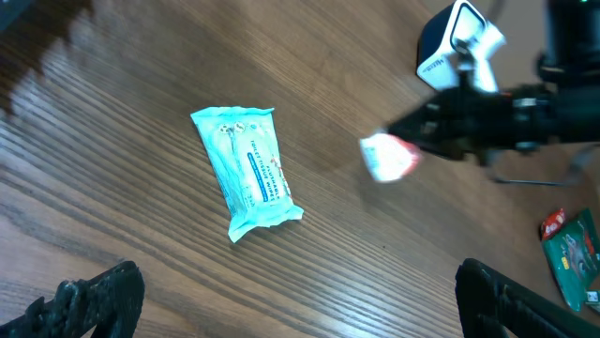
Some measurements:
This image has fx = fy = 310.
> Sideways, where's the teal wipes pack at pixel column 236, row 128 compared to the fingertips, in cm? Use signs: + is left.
6.0
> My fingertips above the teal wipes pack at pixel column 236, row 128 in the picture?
no
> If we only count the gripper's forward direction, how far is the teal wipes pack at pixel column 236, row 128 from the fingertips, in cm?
20.2
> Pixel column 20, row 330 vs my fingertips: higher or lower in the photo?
lower
